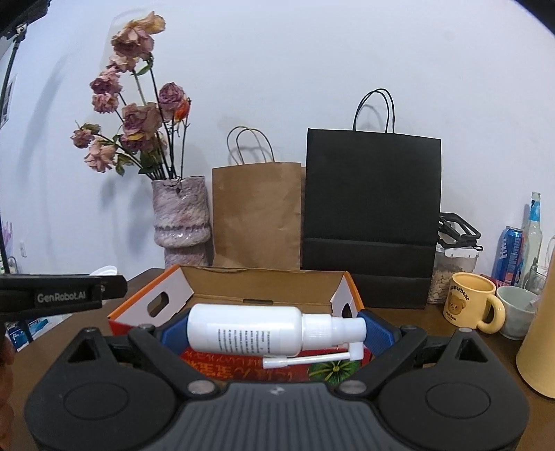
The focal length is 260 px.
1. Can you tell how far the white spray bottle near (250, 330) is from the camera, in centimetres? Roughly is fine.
It's roughly 12 centimetres from the lens.
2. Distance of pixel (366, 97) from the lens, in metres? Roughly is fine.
I'd say 0.46 metres.
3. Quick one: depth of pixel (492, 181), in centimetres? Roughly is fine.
About 45 centimetres from the camera.
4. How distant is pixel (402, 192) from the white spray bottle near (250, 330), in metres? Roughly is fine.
approx 0.40 metres
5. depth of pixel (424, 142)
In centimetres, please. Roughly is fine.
38 centimetres from the camera.
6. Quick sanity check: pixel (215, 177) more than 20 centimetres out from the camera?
Yes.
